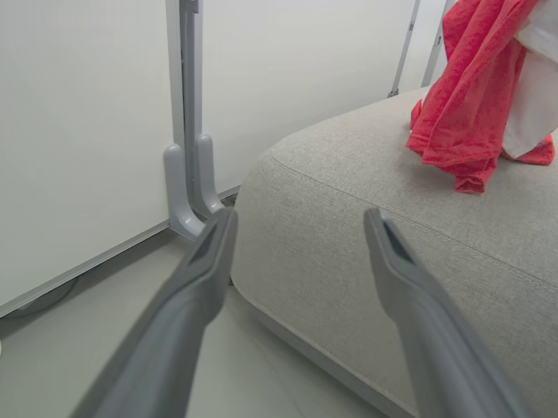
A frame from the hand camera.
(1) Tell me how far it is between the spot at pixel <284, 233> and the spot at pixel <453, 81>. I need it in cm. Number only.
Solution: 25.7
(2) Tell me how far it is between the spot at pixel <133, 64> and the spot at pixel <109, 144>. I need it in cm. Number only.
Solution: 13.2
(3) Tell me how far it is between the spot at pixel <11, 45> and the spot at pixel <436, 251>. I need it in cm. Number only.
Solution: 53.2
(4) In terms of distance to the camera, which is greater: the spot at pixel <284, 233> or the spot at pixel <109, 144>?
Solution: spot at pixel <109, 144>
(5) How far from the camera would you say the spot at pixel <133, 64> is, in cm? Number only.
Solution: 53.8
